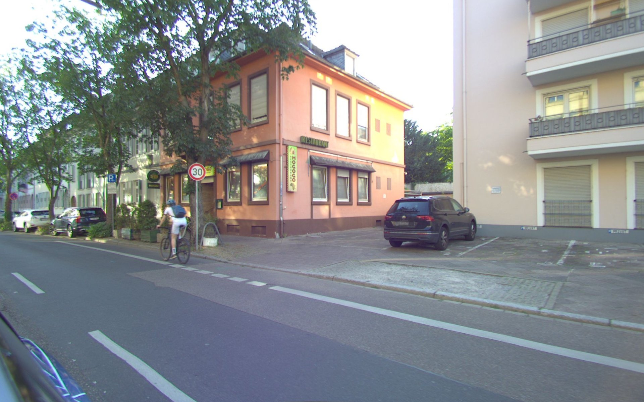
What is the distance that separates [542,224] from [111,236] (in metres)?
19.9

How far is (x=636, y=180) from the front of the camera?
10.6 metres

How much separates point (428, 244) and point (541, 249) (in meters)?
3.24

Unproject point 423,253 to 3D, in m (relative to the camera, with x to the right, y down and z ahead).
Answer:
(3.09, 1.51, 9.72)

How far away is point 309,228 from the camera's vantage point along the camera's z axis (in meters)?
16.0

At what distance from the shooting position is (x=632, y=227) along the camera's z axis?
10592 mm

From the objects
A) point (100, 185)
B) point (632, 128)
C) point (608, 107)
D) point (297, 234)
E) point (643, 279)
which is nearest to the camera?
point (643, 279)

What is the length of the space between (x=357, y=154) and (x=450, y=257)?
11294 mm

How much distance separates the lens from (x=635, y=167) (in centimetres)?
1056

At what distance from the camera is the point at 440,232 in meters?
10.00

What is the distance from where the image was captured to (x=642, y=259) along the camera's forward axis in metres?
7.76

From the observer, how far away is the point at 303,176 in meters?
15.8

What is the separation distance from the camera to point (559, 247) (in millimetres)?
10017

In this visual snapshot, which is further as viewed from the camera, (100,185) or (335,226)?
(100,185)

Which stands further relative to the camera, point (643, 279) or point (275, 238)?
point (275, 238)

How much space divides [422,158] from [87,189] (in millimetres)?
33897

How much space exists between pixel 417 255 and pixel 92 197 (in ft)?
105

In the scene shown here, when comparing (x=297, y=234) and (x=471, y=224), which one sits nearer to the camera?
(x=471, y=224)

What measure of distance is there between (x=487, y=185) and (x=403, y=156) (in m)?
10.7

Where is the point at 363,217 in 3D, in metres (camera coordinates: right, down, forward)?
(2.76, 1.03, 19.72)

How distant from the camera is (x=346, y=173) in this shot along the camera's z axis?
18640 mm

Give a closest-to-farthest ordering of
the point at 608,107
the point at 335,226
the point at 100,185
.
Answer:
the point at 608,107
the point at 335,226
the point at 100,185

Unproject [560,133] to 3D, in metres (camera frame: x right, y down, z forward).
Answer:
(7.89, -2.08, 10.84)
